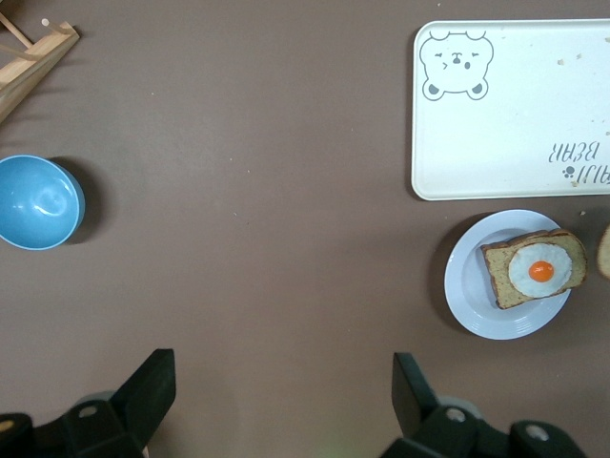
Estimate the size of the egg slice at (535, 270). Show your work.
Actual size ≈ 10.0 cm
Edge pixels: (509, 270), (571, 270)
Apparent size = 571 − 509 = 62 px
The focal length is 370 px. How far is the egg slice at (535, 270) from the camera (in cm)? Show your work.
Distance from the camera = focal length × actual size / apparent size = 370 × 10.0 / 62 = 59.7 cm
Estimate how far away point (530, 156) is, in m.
0.595
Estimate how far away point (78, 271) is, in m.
0.590
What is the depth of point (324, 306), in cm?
62.4
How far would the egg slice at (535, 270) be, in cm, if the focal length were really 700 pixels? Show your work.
Distance from the camera = focal length × actual size / apparent size = 700 × 10.0 / 62 = 112.9 cm
